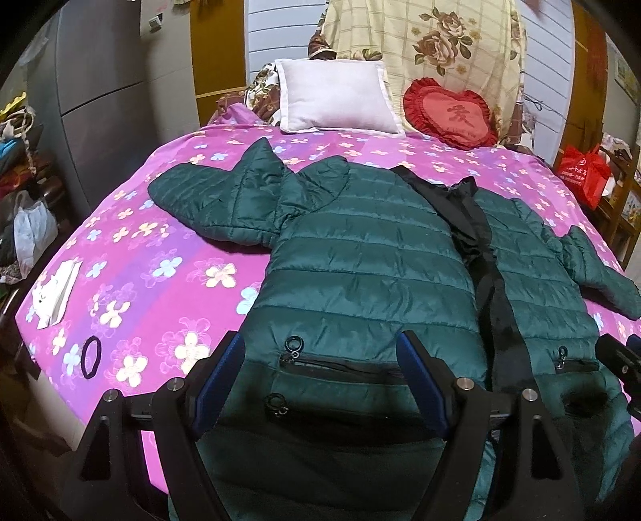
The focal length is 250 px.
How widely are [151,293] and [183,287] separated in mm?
45

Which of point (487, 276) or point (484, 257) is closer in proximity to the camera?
point (487, 276)

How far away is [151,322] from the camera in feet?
0.691

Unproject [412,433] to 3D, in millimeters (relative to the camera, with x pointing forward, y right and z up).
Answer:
(122, 58, -104)

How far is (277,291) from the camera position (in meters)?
0.208

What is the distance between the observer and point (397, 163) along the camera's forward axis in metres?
0.500

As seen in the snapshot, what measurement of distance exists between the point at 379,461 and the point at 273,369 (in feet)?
0.313

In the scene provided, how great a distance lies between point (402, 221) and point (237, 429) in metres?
0.280

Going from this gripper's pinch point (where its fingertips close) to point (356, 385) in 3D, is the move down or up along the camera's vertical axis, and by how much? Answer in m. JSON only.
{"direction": "down", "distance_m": 0.044}

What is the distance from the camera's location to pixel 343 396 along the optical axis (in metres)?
0.147

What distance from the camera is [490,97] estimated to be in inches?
27.80

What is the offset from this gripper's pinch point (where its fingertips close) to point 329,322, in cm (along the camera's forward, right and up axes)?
(5.8, 0.7, -0.7)

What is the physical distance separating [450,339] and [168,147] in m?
0.759

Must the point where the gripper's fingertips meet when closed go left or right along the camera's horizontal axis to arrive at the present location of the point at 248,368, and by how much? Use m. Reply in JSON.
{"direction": "left", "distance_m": 0.051}

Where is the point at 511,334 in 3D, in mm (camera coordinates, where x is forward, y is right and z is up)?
(173, 178, -61)

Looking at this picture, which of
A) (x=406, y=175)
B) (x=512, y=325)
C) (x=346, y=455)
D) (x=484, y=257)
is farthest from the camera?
(x=406, y=175)

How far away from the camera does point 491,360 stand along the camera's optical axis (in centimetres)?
15.0

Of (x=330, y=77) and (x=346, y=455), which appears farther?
(x=330, y=77)

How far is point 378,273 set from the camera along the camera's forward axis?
0.736 feet

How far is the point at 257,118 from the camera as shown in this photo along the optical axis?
0.743 meters

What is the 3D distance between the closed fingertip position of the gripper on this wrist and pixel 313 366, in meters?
0.047

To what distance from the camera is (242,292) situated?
24.3 cm

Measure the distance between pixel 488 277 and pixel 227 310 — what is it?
0.269 metres

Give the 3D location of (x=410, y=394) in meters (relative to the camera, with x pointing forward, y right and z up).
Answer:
(0.144, 0.060, -0.086)

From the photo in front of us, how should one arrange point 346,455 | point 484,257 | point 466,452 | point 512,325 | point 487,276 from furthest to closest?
1. point 484,257
2. point 487,276
3. point 512,325
4. point 346,455
5. point 466,452

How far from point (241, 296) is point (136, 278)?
158 mm
